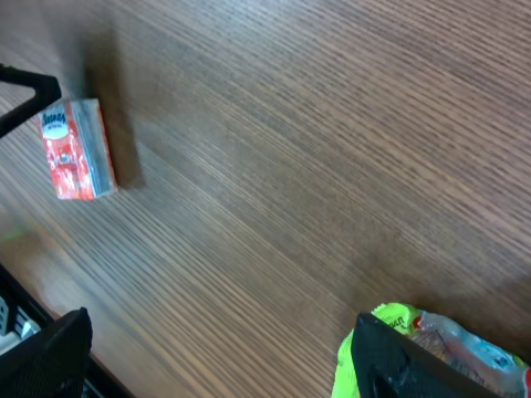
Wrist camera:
**Question:** What's the red packet's width?
**Answer:** 48 mm

**Question:** The red packet: how long?
**Answer:** 75 mm

**Question:** Estimate the camera's range to the red packet.
**Answer:** 265 mm

